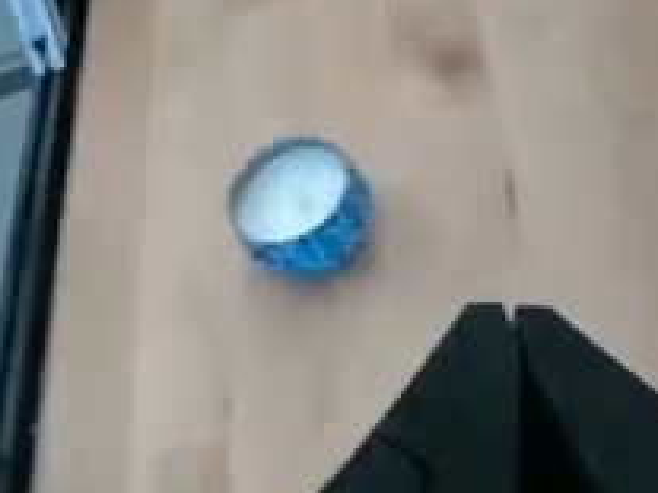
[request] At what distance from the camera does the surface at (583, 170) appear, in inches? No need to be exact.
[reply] 18 inches
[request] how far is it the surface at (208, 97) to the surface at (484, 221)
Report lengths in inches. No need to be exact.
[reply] 7 inches
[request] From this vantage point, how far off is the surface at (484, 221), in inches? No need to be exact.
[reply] 18 inches
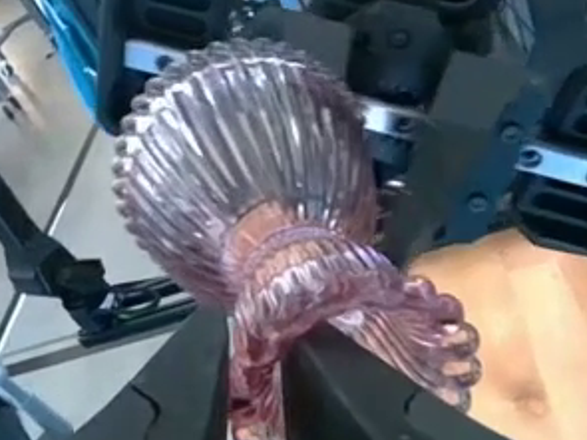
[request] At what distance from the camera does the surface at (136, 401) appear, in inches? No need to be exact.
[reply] 3 inches
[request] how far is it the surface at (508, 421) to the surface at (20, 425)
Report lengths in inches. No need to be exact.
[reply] 40 inches
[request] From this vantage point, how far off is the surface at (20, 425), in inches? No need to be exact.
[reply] 49 inches
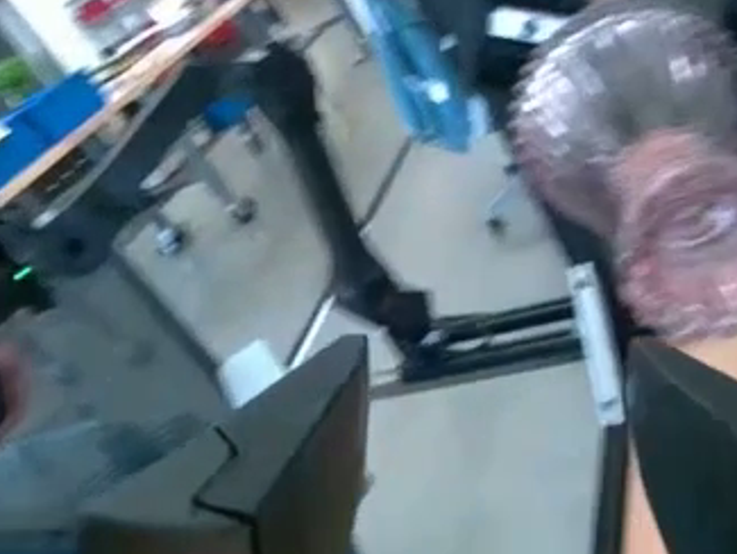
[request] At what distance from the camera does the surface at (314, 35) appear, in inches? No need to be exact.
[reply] 226 inches
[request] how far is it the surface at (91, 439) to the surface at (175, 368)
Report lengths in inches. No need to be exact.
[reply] 9 inches
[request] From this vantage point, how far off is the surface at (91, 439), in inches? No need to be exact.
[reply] 55 inches
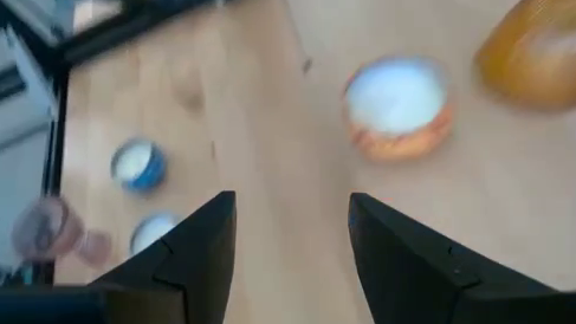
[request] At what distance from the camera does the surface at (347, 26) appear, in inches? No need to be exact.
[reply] 12 inches
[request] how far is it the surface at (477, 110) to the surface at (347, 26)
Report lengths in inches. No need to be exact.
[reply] 5 inches
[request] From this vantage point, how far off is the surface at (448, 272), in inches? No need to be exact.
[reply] 3 inches
